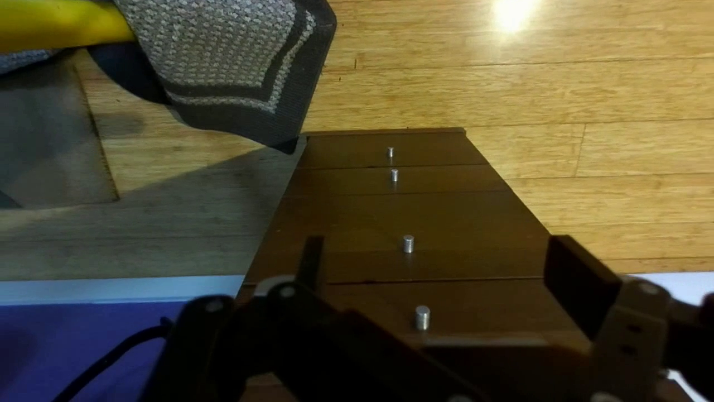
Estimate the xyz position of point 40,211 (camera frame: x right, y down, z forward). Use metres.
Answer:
(-0.829, 0.022, 1.070)

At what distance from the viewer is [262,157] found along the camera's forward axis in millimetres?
1005

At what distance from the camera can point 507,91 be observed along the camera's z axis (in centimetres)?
91.6

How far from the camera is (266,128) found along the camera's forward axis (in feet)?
3.189

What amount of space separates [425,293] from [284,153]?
0.699 m

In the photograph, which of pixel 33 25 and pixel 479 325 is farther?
pixel 33 25

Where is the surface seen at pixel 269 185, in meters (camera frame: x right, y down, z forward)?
(-0.223, -0.046, 1.034)

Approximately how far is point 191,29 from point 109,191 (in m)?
0.525

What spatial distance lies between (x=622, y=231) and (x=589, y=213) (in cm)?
10.6

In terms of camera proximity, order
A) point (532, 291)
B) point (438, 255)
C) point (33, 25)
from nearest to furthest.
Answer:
point (532, 291) → point (438, 255) → point (33, 25)

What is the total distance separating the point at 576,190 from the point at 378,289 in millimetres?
809

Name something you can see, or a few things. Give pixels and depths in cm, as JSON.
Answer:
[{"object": "brown cabinet", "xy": [435, 218], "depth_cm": 52.8}]

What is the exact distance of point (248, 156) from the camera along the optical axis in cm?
100.6

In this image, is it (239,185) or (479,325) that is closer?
(479,325)

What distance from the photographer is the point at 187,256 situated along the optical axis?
1110 mm

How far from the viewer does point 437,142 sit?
2.765 feet

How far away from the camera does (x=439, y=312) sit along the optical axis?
13.76 inches

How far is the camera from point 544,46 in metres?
0.878
